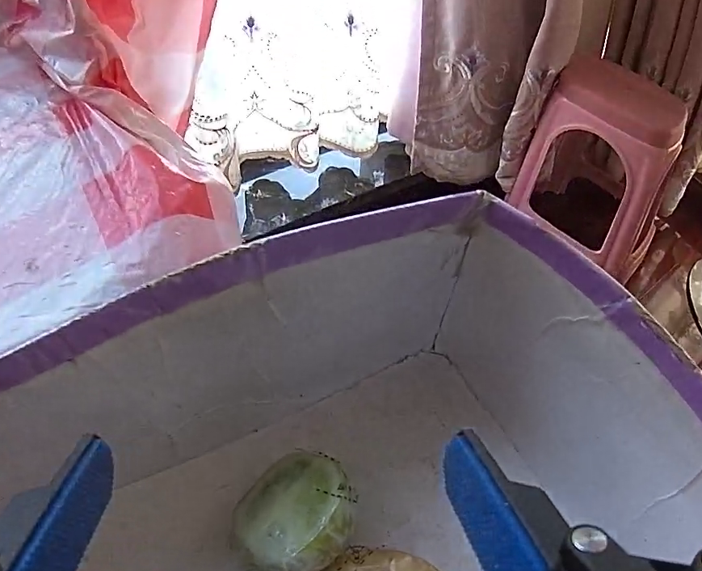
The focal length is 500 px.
Operator: am i right that the spot at pixel (258, 471) is further from camera than the spot at pixel (548, 283)
(yes/no)
Robot: Yes.
Operator: What distance is there between the spot at pixel (287, 64) and the spot at pixel (167, 103)? No need to be exact. Reply in plain English.
Robot: Straight-line distance, the spot at pixel (287, 64) to the spot at pixel (167, 103): 70 cm.
Operator: Depth reading at the spot at pixel (654, 546)? No need to be exact. Answer in a sentence.
Robot: Looking through the camera, the spot at pixel (654, 546) is about 18 cm away.
Operator: What's the spatial distance between the spot at pixel (654, 546) and the spot at pixel (258, 471)? No need to be exact. Answer in a sentence.
Robot: Taking depth into account, the spot at pixel (654, 546) and the spot at pixel (258, 471) are 20 cm apart.
Operator: Work out how far the spot at pixel (167, 103) is from the camera's viewpoint. No need to be exact. Answer in a sentence.
Robot: The camera depth at the spot at pixel (167, 103) is 34 cm.
Operator: i need the depth for the spot at pixel (540, 560)
No need to be exact. Answer in a sentence.
Robot: The camera depth at the spot at pixel (540, 560) is 7 cm.
Operator: Tell me how far into the scene the spot at pixel (287, 64) sits, measured from the camera. No need to be exact. Answer in a sentence.
Robot: In camera coordinates, the spot at pixel (287, 64) has a depth of 96 cm.
